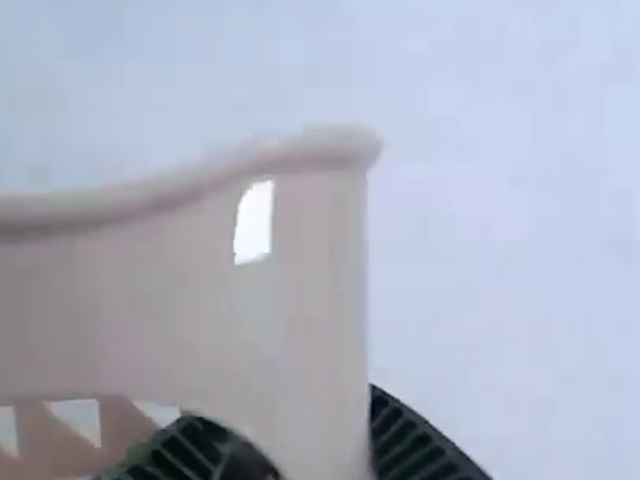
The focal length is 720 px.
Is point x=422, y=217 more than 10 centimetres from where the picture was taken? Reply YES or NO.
YES
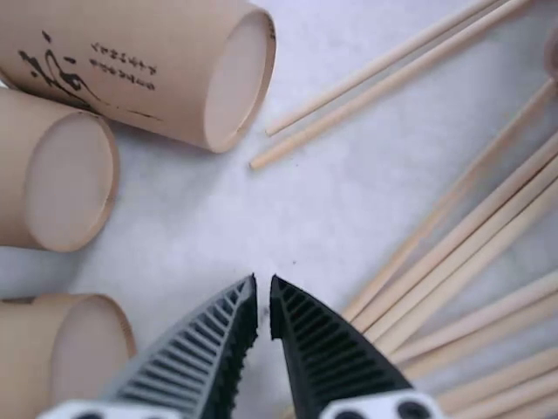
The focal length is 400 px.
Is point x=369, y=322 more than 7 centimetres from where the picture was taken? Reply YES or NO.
YES
